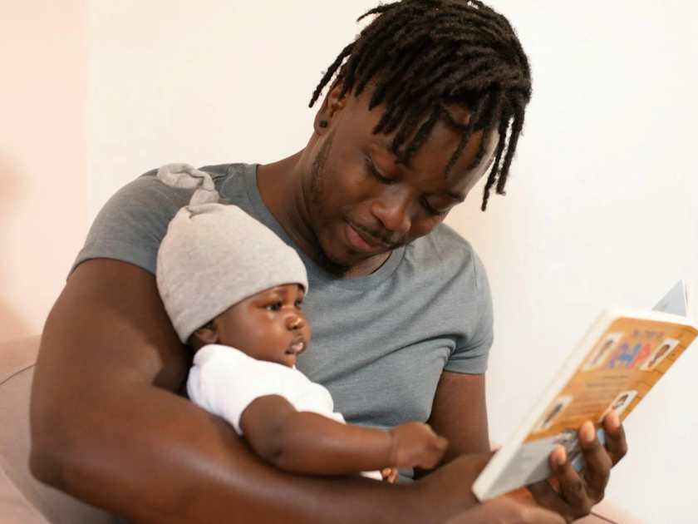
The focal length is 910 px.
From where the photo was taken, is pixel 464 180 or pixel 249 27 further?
pixel 249 27

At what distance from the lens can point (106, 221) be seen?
49.1 inches

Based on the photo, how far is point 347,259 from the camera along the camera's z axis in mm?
1387

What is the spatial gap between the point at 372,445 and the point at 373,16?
129 centimetres

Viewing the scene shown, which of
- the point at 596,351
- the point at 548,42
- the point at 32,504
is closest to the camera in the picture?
the point at 596,351

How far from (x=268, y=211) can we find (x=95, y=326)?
1.41 ft

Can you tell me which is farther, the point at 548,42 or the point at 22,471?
the point at 548,42

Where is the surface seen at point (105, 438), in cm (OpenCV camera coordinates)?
(-26, 19, 99)

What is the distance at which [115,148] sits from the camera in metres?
2.09

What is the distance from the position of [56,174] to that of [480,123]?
3.45 feet

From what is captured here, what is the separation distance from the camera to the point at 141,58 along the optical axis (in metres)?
2.05

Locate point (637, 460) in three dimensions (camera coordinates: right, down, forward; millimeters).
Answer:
(686, 472, 2133)

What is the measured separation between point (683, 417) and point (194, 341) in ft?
4.40

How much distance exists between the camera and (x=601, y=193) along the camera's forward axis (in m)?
2.06

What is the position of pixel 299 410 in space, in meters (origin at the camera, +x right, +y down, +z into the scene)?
(-0.06, 0.17, 1.06)

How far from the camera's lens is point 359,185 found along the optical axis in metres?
1.29

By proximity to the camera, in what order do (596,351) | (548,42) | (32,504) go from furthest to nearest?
(548,42)
(32,504)
(596,351)

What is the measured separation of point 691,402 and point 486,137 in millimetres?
1083

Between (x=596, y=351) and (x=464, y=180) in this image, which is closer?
(x=596, y=351)

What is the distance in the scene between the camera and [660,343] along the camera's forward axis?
1.11 m

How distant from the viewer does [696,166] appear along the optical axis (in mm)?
1983

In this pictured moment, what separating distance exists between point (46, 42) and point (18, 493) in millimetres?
1084

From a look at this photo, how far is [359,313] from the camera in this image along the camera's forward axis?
1476mm
